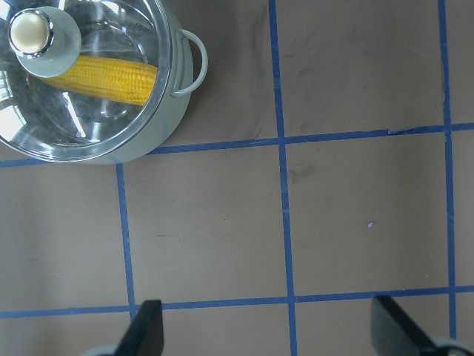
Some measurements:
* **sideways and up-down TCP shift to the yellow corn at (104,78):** Left 0.173 meters / up 0.154 meters.
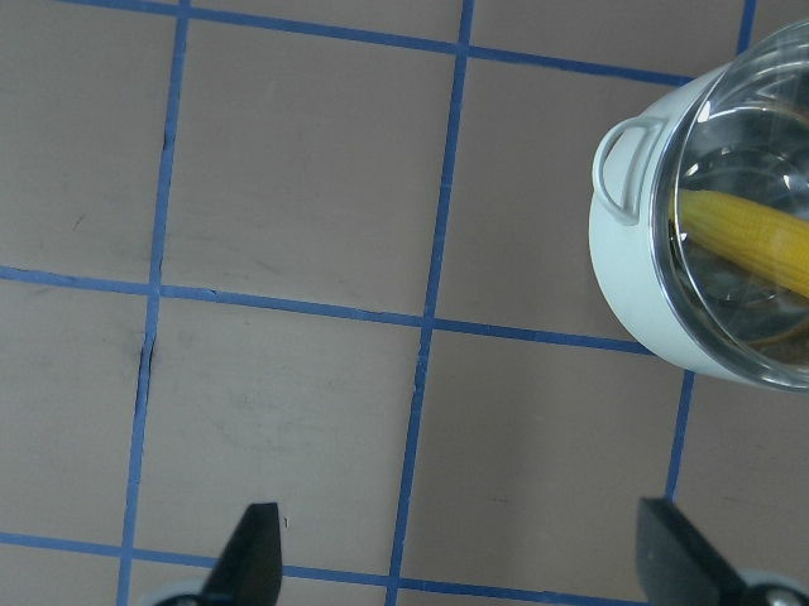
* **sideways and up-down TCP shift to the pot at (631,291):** Right 0.155 meters / up 0.038 meters.
